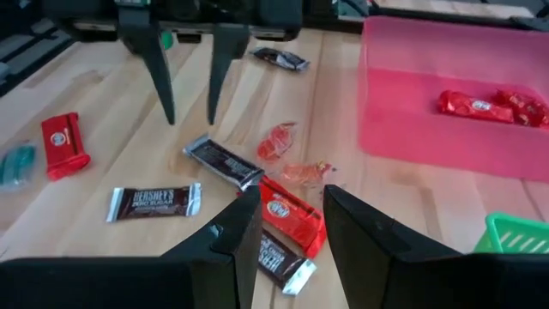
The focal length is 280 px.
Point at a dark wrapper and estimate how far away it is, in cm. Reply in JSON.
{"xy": [135, 202], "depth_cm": 24.0}
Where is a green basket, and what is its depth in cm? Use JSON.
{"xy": [515, 235], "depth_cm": 18.4}
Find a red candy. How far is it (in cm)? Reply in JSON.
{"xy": [67, 158], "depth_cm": 26.3}
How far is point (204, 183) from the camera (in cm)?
26.1
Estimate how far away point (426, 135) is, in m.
0.253
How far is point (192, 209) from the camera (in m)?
0.239
